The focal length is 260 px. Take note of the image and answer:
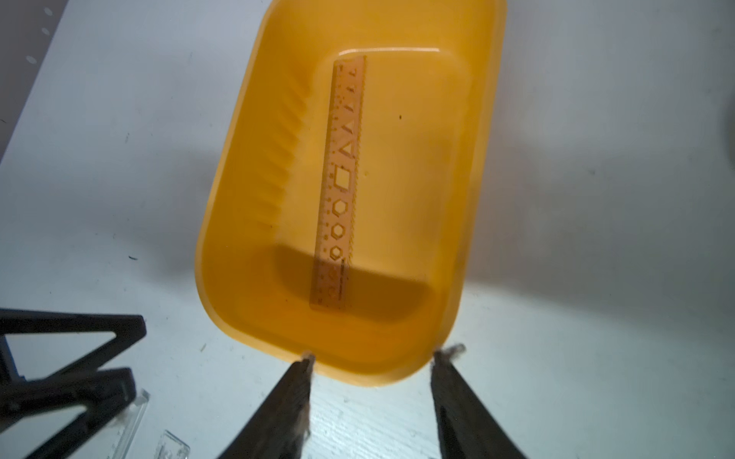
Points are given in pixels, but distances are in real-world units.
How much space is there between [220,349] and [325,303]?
0.104 m

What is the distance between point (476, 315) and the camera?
0.590 ft

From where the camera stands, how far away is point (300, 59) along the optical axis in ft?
0.715

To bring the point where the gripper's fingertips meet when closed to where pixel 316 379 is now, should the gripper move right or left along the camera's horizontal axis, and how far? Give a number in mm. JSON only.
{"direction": "left", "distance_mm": 40}

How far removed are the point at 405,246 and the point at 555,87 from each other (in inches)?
6.23

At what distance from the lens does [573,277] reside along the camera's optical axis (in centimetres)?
17.0

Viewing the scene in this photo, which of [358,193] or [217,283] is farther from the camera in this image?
[358,193]

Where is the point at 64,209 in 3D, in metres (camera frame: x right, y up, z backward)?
(-0.355, 0.021, -0.302)

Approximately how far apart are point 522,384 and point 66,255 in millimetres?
457

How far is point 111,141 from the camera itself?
0.989 feet

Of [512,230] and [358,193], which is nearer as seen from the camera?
[512,230]

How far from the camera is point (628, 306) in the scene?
0.527ft

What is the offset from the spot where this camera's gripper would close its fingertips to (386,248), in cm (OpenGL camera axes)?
(1.4, 3.6, -10.3)

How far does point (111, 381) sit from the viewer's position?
10.3 cm

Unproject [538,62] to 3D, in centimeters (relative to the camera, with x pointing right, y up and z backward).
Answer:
(13.2, 11.9, -19.8)

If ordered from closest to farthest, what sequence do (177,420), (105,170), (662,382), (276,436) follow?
(276,436), (662,382), (177,420), (105,170)

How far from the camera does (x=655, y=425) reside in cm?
14.9

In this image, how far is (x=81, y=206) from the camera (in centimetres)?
29.5

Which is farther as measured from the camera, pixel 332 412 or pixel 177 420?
pixel 177 420

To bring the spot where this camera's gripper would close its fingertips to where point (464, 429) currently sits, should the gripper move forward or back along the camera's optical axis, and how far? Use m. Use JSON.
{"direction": "back", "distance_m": 0.029}

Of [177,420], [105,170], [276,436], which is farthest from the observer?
[105,170]

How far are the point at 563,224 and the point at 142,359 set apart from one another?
36.7cm

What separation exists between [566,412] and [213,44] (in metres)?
0.438

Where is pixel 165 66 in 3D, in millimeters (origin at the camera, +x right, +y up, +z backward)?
(-236, 176, -301)

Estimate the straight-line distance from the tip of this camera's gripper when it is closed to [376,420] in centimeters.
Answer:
11.7

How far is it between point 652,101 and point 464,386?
230 millimetres

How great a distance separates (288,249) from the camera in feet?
0.707
